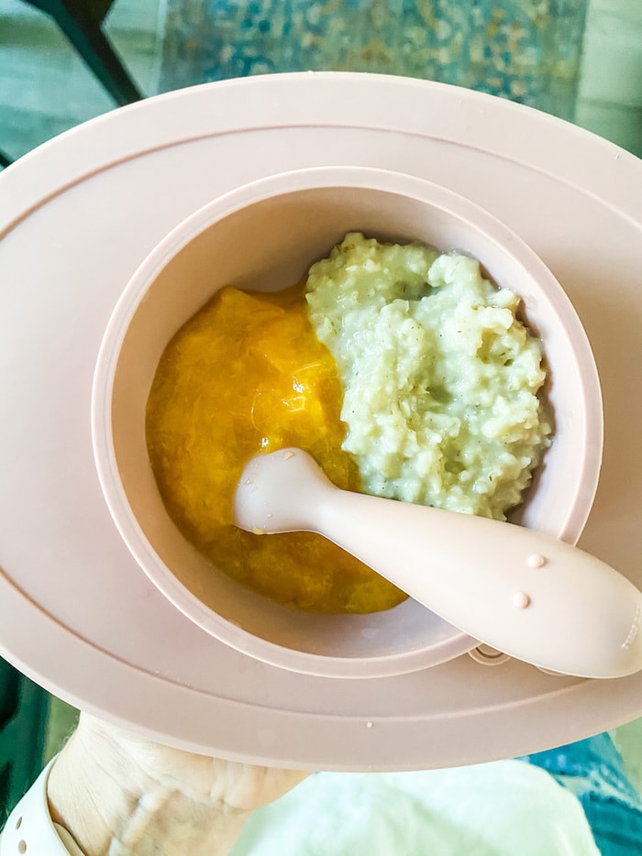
### What's the range from the camera to the bowl rim at (x=138, y=296)?
[A] 8.5 cm
[B] 14.6 cm
[C] 24.8 cm
[C] 24.8 cm

### real length of the mashed oatmeal at (x=430, y=376)?
[A] 12.4 cm
[B] 7.4 cm
[B] 7.4 cm

### Give me the width of the food in bowl at (x=350, y=406), please.
[A] 24.2 cm
[B] 38.5 cm
[C] 9.6 cm
[D] 15.2 cm
[C] 9.6 cm

### Can u tell how long the orange mango puree at (x=243, y=418) is
[A] 2.7 cm
[B] 7.7 cm
[C] 4.5 cm
[B] 7.7 cm

### What's the depth to the mashed oatmeal at (x=430, y=376)?
[A] 26.2 cm
[B] 17.7 cm
[A] 26.2 cm

### need width of the mashed oatmeal at (x=430, y=376)
[A] 4.7 cm
[B] 1.1 cm
[C] 1.7 cm
[D] 2.9 cm
[A] 4.7 cm

### 20 cm of clearance, enough for the bowl rim at (x=138, y=296)?
[A] Yes
[B] No
[A] Yes

